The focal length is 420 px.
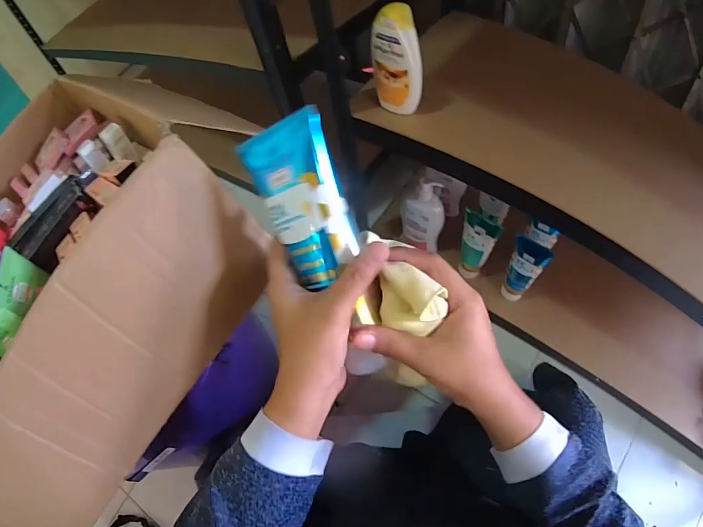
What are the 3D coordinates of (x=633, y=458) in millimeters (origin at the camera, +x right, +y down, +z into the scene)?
(624, 395, 676)

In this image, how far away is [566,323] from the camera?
79.4cm

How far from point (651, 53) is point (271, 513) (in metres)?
1.10

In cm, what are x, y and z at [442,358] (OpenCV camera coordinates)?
(6.3, 6.5, 27.9)

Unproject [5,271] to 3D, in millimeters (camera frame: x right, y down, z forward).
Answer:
(-328, -9, 293)

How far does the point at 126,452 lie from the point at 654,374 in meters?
0.96

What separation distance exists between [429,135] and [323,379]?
0.41 m

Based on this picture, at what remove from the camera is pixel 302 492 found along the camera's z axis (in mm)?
287

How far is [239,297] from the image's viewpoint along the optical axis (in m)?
0.36

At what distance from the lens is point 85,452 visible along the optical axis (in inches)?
10.91

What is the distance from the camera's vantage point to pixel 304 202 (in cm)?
27.8

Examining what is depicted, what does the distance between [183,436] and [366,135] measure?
0.56 meters

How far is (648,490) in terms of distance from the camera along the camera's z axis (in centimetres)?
63.7

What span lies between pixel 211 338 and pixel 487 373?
9.18 inches

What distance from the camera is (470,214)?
2.341 ft

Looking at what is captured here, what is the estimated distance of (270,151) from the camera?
28.5 centimetres

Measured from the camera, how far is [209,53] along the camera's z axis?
3.006ft
